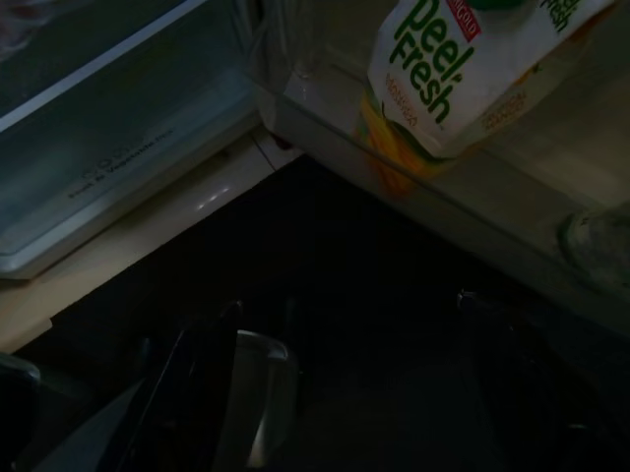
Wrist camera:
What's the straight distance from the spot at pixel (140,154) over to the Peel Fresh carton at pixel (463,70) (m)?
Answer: 0.461m
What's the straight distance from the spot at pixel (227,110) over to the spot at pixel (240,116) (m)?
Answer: 0.019m
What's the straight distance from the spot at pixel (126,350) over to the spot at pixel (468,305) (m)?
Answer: 0.608m
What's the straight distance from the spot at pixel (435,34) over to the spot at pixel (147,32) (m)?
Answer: 0.286m
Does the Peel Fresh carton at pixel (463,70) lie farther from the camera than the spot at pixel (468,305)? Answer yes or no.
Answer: yes
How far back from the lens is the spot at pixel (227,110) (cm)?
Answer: 54.5cm
